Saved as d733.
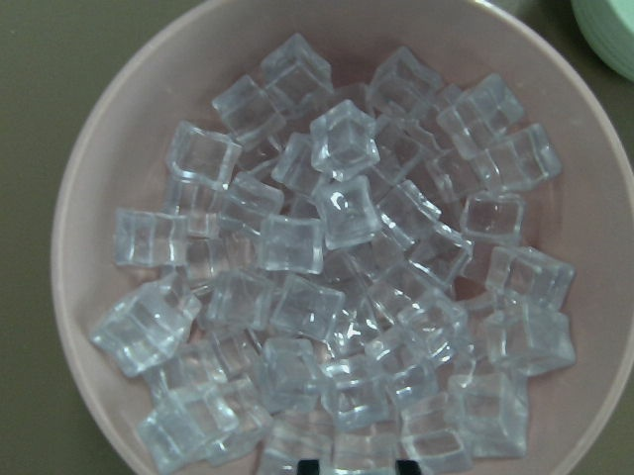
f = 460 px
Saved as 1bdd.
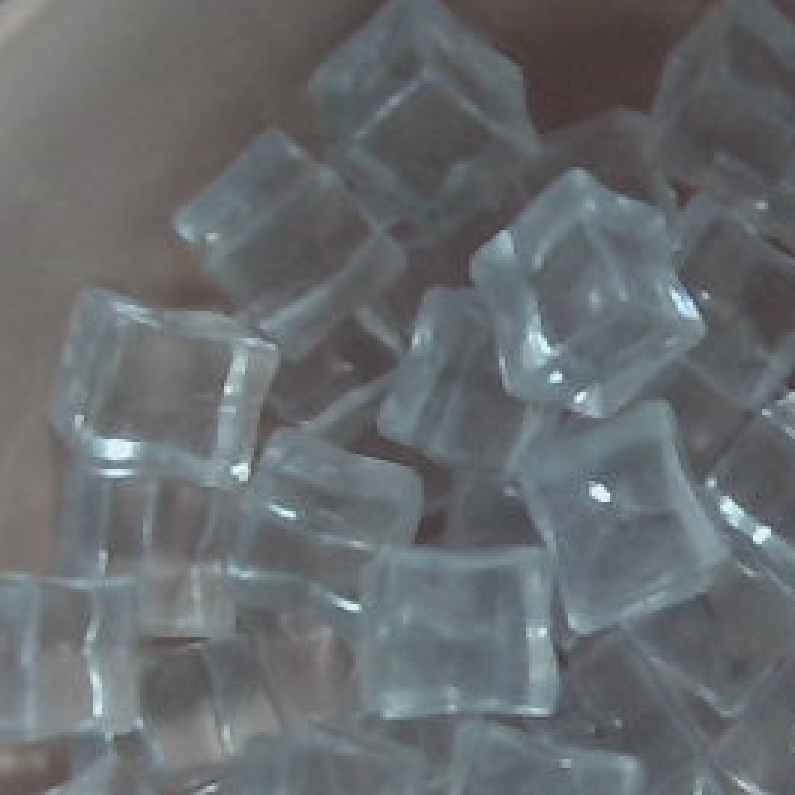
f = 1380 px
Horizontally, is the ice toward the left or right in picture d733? Left.
